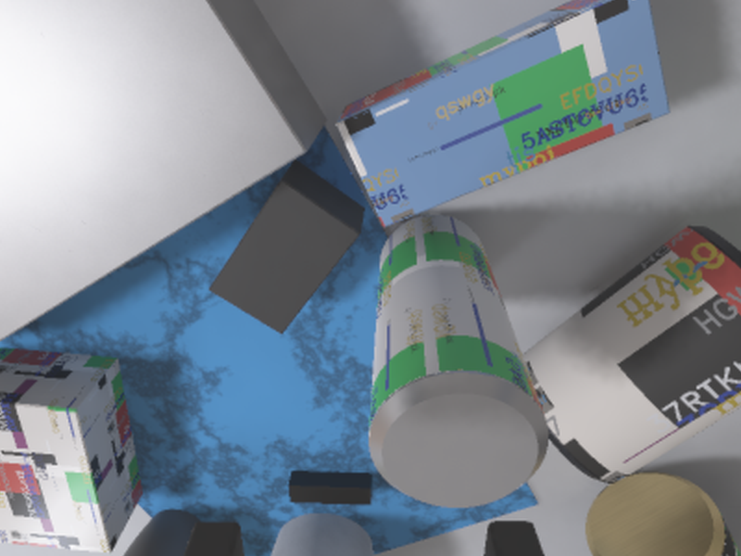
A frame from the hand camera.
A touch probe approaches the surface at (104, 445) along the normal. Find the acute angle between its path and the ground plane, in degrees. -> 0°
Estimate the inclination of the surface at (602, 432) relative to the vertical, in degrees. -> 71°
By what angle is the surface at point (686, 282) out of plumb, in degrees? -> 23°
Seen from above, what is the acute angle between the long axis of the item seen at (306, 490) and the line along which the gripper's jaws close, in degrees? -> 1°
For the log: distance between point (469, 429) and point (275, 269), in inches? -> 4.9 inches
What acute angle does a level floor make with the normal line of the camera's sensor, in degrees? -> 63°
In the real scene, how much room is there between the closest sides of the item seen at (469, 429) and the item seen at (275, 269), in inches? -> 0.7 inches
